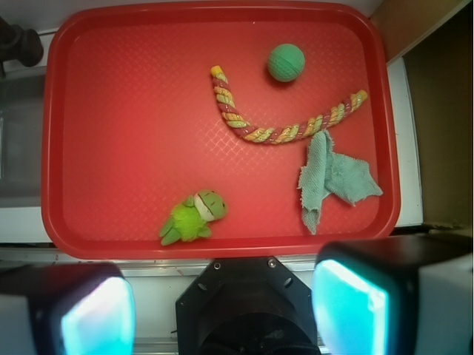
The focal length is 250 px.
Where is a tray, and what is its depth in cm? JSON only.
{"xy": [95, 111], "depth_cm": 28.3}
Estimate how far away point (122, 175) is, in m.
0.28
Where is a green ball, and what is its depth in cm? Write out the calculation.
Location: (286, 63)
Edge pixels: (286, 44), (286, 82)
Apparent size = 82 - 44 = 38 px
Real size ~ 4.1 cm
Distance = focal length * real size / apparent size = 250 * 4.1 / 38 = 27.0 cm
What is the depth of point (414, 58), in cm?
27.7
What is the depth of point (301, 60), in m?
0.26
